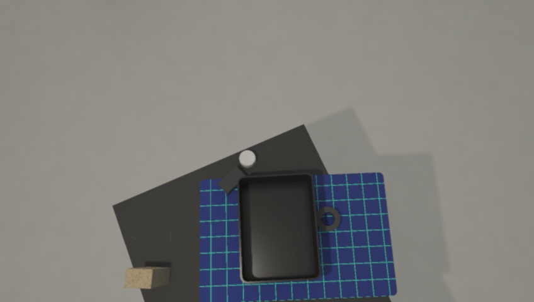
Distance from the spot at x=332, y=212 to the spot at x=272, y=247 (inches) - 6.3 inches
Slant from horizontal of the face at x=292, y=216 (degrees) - 0°
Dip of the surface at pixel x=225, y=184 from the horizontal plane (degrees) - 0°
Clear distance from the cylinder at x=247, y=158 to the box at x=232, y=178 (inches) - 0.5 inches
